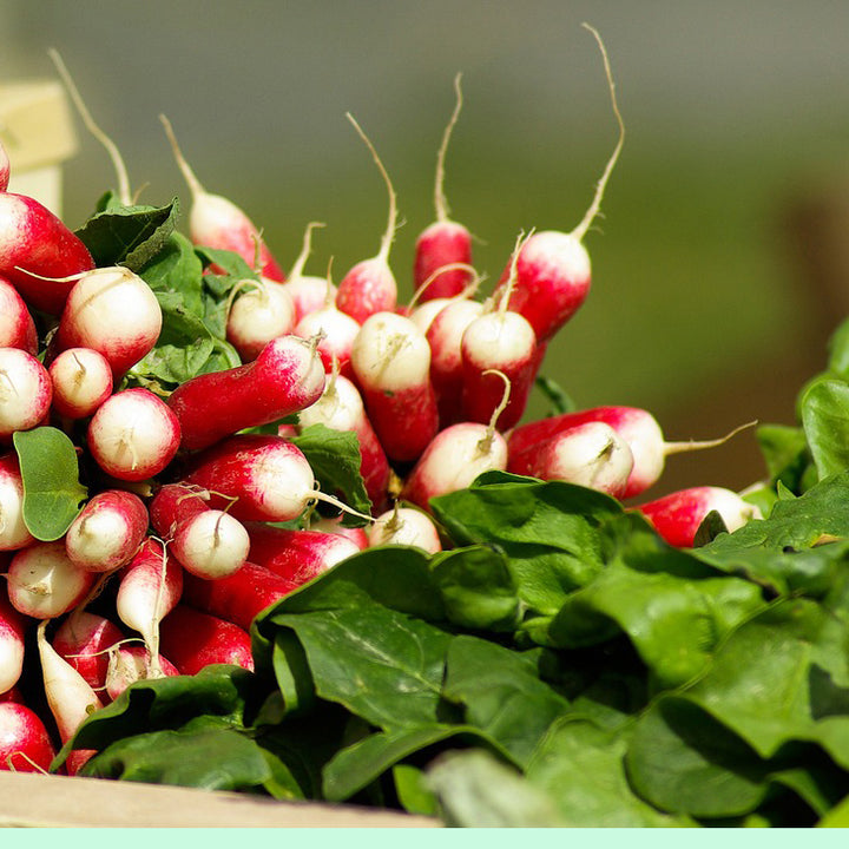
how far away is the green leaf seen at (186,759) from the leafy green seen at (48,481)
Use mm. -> 87 millimetres
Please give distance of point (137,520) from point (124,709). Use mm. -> 53 millimetres
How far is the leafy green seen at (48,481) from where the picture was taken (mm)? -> 398 millimetres
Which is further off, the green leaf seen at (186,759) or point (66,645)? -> point (66,645)
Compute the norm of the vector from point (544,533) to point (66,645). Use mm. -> 133 millimetres
